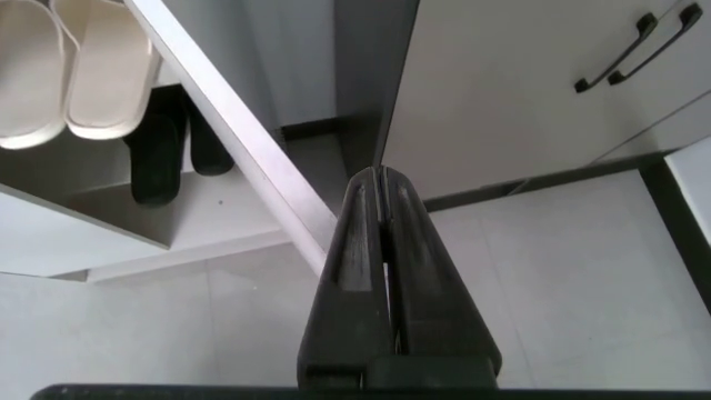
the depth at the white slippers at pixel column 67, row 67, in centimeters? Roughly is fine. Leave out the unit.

42

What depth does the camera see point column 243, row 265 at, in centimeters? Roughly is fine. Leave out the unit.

102

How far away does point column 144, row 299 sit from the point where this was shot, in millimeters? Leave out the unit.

987

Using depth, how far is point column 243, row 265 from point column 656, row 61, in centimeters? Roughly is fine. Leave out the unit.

96

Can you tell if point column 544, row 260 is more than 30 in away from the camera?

yes

